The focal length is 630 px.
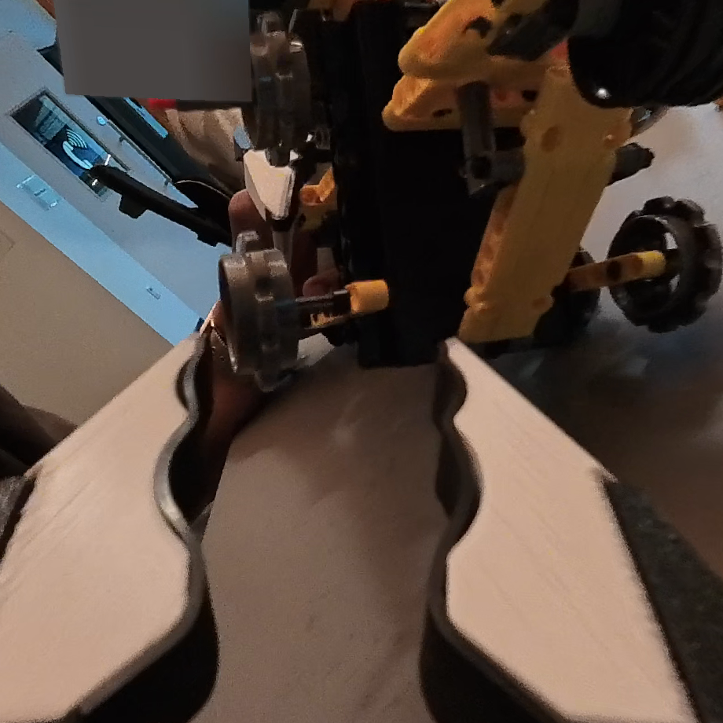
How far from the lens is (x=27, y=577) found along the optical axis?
73 millimetres

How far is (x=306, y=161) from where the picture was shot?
22.5 cm

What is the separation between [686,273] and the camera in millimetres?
176

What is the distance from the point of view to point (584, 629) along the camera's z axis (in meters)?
0.070

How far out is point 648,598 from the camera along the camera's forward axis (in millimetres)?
75

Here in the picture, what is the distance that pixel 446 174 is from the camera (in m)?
0.176

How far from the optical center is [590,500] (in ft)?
0.294

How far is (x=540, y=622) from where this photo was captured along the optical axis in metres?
0.071

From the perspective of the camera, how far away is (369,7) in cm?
17.6

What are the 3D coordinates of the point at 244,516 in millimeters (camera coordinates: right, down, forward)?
(-65, 87, 342)
